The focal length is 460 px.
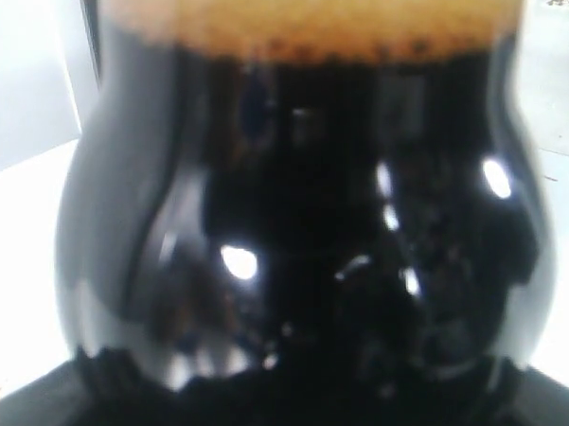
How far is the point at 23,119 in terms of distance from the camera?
722 mm

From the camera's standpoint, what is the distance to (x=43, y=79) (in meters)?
0.721

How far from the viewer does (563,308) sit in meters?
0.278

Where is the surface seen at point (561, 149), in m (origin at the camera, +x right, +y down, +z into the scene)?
(0.266, -0.061, 0.447)

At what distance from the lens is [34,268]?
301 millimetres

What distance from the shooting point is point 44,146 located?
76.6 centimetres

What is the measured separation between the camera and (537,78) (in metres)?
0.610

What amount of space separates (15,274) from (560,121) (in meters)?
0.526

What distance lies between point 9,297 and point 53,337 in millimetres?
49

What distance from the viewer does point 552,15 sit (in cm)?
90.9

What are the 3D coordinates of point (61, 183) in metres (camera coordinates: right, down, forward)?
(-0.180, -0.024, 0.379)

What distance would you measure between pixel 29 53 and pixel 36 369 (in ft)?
1.991

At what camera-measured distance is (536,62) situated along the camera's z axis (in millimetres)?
670

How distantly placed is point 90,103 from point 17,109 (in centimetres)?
11.9

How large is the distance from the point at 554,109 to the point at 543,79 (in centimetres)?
10.6

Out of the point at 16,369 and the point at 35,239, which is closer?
the point at 16,369

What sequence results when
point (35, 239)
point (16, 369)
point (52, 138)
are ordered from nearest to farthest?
point (16, 369)
point (35, 239)
point (52, 138)

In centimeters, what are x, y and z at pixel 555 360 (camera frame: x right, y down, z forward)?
(14.2, 7.7, 24.8)

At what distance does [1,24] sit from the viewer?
0.645 metres

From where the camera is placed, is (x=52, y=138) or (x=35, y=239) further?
(x=52, y=138)

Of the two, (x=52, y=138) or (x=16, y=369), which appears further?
(x=52, y=138)

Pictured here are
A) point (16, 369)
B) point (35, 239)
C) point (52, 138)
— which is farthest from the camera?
point (52, 138)

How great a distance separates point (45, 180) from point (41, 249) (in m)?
0.090
